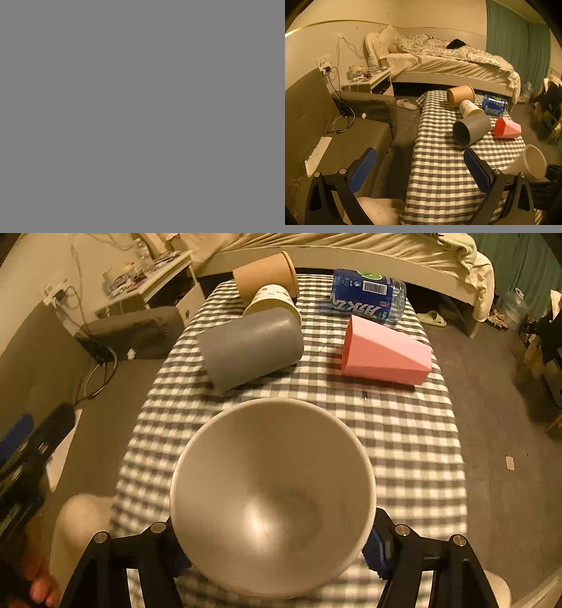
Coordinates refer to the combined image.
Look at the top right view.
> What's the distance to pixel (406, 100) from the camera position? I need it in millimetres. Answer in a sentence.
From the look of it, pixel (406, 100) is 1327 millimetres from the camera.
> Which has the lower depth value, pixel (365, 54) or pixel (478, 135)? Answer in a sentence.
In the comparison between pixel (365, 54) and pixel (478, 135), the closer to the camera is pixel (478, 135).
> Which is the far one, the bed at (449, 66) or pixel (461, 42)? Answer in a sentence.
Looking at the bed at (449, 66) and pixel (461, 42), the one further back is pixel (461, 42).
